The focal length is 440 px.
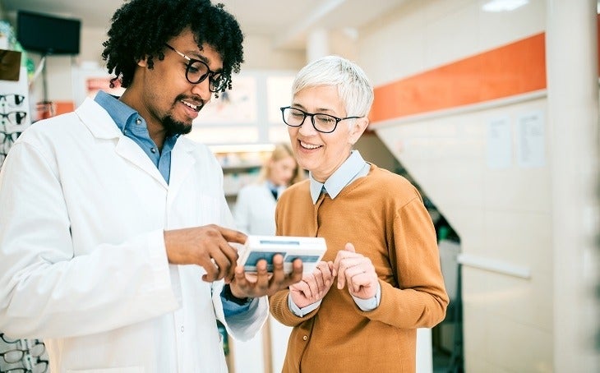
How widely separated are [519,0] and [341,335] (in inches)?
115

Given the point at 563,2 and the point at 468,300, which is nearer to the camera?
the point at 563,2

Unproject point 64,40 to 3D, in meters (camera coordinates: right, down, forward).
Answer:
(-2.71, -1.68, 5.04)

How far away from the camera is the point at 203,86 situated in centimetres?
137

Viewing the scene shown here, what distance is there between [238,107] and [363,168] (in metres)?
4.75

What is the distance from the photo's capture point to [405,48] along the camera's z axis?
14.6 ft

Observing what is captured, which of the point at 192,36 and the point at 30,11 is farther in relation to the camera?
the point at 30,11

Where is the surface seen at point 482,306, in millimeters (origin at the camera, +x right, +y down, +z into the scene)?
(1514, 997, 3627)

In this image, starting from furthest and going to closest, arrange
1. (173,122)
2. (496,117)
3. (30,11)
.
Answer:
(30,11), (496,117), (173,122)

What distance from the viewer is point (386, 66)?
4.77m

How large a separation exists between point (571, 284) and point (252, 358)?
1864 millimetres

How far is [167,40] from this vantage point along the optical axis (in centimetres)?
137

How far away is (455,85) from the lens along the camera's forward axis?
12.3 ft

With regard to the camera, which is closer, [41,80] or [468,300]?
[468,300]

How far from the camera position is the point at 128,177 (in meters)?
1.22

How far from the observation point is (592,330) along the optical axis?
2492 mm

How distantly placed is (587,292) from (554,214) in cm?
46

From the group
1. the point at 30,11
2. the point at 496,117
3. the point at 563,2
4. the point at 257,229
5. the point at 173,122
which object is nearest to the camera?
the point at 173,122

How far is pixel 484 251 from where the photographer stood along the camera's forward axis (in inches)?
140

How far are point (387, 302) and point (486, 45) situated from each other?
9.61 ft

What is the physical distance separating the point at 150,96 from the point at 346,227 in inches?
28.7

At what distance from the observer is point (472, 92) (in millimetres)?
3566

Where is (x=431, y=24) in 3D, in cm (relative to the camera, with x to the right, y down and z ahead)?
(122, -150, 404)
